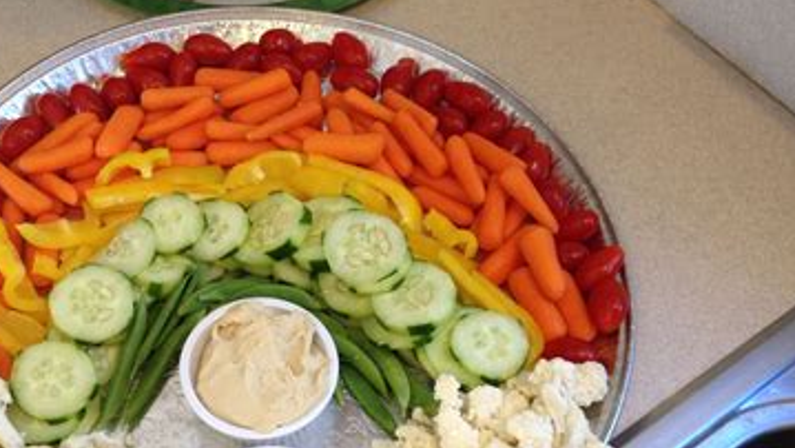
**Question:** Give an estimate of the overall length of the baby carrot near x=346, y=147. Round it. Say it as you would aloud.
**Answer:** five centimetres

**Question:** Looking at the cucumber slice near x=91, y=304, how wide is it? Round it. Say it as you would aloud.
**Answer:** five centimetres

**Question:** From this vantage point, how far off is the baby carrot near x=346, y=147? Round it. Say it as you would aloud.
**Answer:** one hundred seven centimetres

